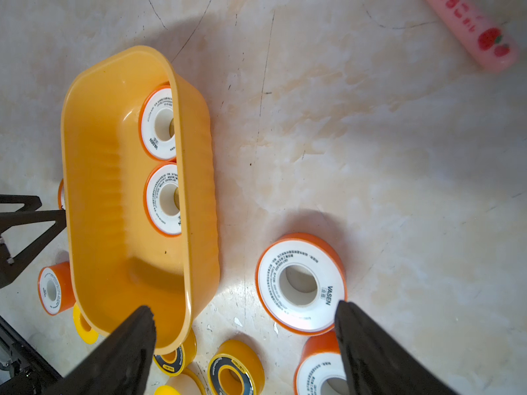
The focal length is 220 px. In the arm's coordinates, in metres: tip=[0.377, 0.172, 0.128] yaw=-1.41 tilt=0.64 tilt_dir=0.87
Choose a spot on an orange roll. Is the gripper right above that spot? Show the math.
Orange roll: pixel (301, 283)
Where the gripper would land: (296, 259)
Offset right in the image ≈ 0.000 m
Offset up in the image ≈ -0.026 m
Image right, in the arm's axes = (cos(yaw), sin(yaw)) = (cos(-1.41), sin(-1.41)) = (0.160, -0.987)
Image up, in the arm's axes = (-sin(yaw), cos(yaw)) = (0.987, 0.160)
Move = offset right × image right + offset up × image up = 0.000 × (0.160, -0.987) + (-0.026) × (0.987, 0.160) = (-0.026, -0.004) m
Target = tip + move = (0.377, 0.172) + (-0.026, -0.004) = (0.351, 0.168) m
Length of the move = √((-0.026)² + (-0.004)²) = 0.026 m
Lined up (within 0.02 m)? 0.026 ≥ 0.02, so no
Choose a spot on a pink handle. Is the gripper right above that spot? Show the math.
Pink handle: pixel (474, 37)
Where the gripper would land: (296, 259)
Offset right in the image ≈ 0.108 m
Offset up in the image ≈ 0.139 m
Image right, in the arm's axes = (cos(yaw), sin(yaw)) = (cos(-1.41), sin(-1.41)) = (0.160, -0.987)
Image up, in the arm's axes = (-sin(yaw), cos(yaw)) = (0.987, 0.160)
Move = offset right × image right + offset up × image up = 0.108 × (0.160, -0.987) + 0.139 × (0.987, 0.160) = (0.154, -0.084) m
Target = tip + move = (0.377, 0.172) + (0.154, -0.084) = (0.531, 0.088) m
Length of the move = √(0.154² + (-0.084)²) = 0.175 m
Lined up (within 0.02 m)? 0.175 ≥ 0.02, so no
